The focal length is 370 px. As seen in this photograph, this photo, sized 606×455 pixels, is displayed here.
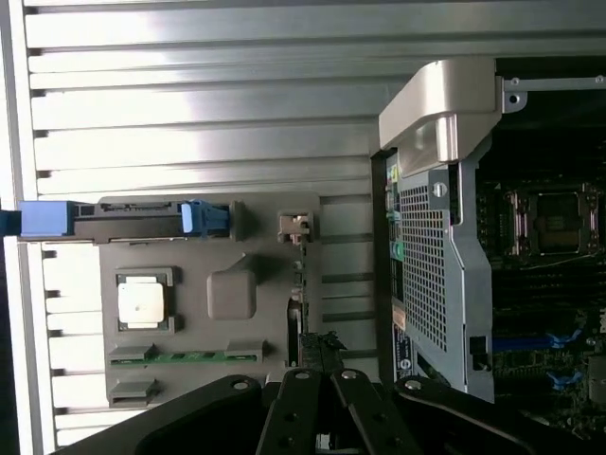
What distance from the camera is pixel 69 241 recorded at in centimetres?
21.7

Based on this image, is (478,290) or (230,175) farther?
(230,175)

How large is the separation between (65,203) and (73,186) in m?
0.186

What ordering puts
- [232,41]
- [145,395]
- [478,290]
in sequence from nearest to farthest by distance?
[478,290] → [145,395] → [232,41]

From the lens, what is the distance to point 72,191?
370 mm

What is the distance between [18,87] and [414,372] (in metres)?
0.482

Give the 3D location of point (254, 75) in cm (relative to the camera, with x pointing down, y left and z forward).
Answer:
(-15.7, 4.8, 37.2)

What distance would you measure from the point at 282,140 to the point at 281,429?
32.6cm

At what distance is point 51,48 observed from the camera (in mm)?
368

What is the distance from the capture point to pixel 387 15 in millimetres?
373

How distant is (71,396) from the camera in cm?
37.4

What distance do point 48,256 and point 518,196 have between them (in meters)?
0.469

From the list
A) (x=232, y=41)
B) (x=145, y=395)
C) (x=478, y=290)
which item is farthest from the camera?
(x=232, y=41)

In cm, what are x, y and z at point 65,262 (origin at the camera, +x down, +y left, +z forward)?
(3.0, 23.7, 37.0)

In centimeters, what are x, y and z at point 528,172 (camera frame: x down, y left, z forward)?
(-5.9, -22.2, 36.2)

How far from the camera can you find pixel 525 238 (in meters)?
0.362

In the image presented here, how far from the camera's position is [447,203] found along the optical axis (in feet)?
0.742

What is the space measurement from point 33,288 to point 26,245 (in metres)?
0.044

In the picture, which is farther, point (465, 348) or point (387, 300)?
point (387, 300)

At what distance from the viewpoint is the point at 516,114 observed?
0.336m

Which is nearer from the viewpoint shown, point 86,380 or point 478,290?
point 478,290

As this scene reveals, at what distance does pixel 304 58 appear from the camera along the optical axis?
1.223 feet

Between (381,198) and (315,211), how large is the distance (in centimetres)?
6.5
